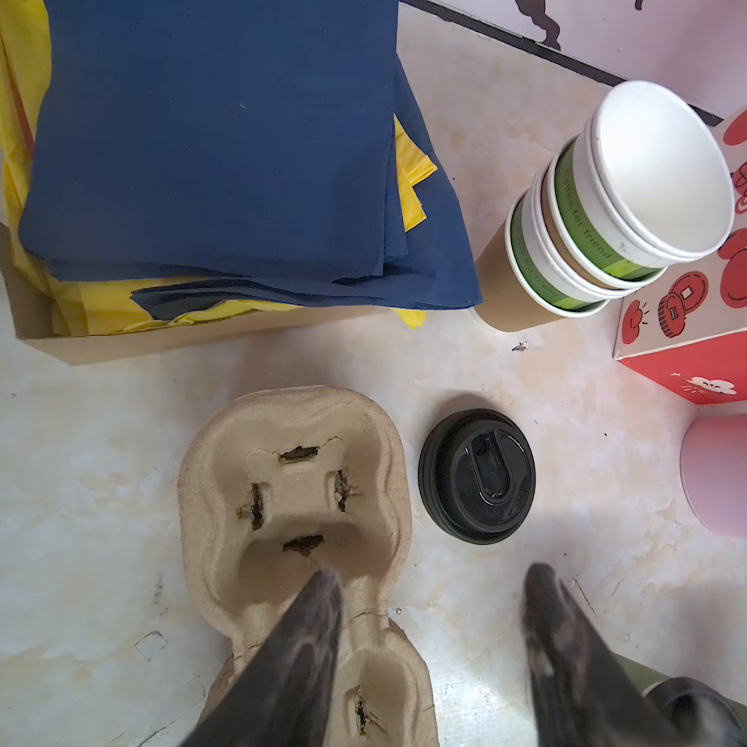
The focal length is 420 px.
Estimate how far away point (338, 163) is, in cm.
27.1
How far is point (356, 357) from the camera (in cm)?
30.4
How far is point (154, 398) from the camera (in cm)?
25.5
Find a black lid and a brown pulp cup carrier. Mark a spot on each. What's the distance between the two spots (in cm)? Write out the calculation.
Black lid: pixel (478, 457), depth ≈ 29.4 cm
Brown pulp cup carrier: pixel (291, 483), depth ≈ 24.0 cm
Offset in the image plane ≈ 11.4 cm
Depth offset = 29.4 - 24.0 = 5.4 cm
Total distance = √(offset in the image plane² + depth offset²) = √(11.4² + 5.4²) = 12.6 cm
